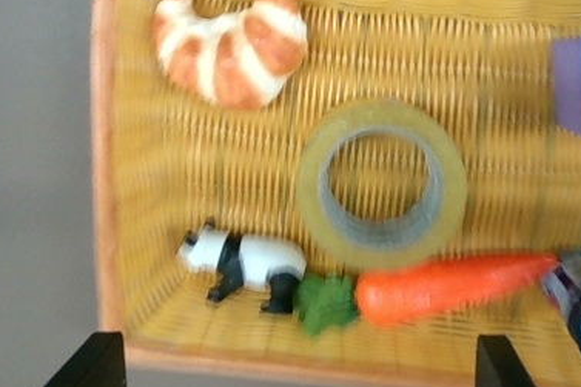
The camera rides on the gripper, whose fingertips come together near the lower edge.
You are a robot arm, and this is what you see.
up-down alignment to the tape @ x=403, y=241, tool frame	Down: 2.4 cm
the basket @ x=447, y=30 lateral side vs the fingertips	Right
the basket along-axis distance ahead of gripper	26.4 cm
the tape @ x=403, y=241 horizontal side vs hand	Right
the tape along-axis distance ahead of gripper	23.8 cm
